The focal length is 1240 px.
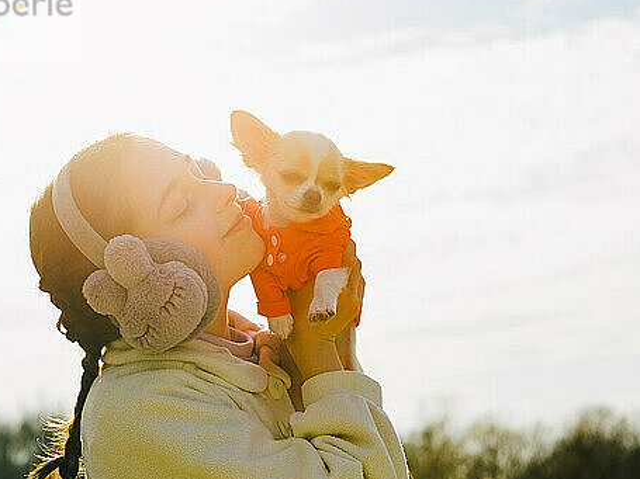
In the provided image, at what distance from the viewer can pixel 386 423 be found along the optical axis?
2543 mm

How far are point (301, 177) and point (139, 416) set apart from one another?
79 cm

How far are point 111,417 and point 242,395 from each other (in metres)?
0.28

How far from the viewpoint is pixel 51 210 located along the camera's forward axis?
2.65m

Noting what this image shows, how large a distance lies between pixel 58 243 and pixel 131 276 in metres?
0.29

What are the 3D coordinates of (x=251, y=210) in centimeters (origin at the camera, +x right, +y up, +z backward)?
(-17, 7, -304)

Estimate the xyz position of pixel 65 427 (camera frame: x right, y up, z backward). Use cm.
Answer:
(-61, -45, -295)

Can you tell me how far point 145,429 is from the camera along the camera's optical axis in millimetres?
2472

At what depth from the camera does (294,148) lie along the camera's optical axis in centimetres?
304

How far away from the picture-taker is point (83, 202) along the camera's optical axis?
8.58 ft

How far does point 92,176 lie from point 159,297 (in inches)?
14.9

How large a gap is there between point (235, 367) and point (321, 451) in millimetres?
283

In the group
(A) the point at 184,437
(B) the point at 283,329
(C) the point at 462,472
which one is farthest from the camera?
(C) the point at 462,472

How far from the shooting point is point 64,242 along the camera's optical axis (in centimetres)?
262

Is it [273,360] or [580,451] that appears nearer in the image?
[273,360]

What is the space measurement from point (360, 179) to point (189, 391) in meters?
0.87

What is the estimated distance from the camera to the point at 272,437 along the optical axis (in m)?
2.59

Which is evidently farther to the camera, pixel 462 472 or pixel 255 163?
pixel 462 472

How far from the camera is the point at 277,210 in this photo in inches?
120

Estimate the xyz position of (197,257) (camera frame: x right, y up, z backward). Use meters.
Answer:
(-0.25, -0.04, -2.50)

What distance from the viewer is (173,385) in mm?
2511

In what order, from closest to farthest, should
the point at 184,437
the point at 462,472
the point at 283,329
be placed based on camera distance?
the point at 184,437 → the point at 283,329 → the point at 462,472

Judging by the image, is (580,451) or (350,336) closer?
(350,336)
